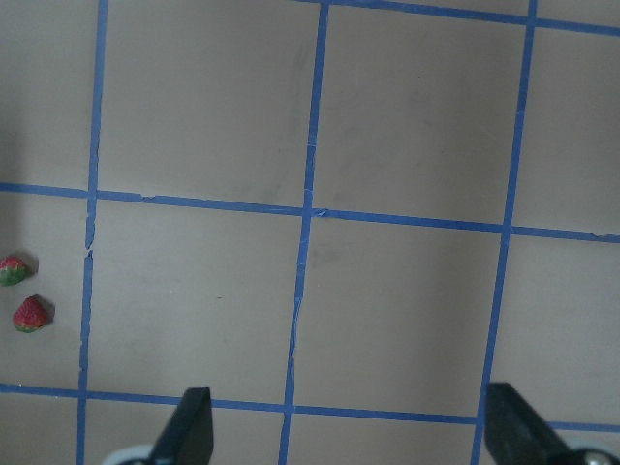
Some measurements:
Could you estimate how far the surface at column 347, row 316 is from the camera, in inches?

About 21.1 inches.

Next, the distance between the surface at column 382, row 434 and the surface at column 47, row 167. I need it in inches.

About 19.8 inches.

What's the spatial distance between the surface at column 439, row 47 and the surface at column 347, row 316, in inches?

About 12.8 inches.

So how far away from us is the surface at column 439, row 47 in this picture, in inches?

About 20.0 inches.

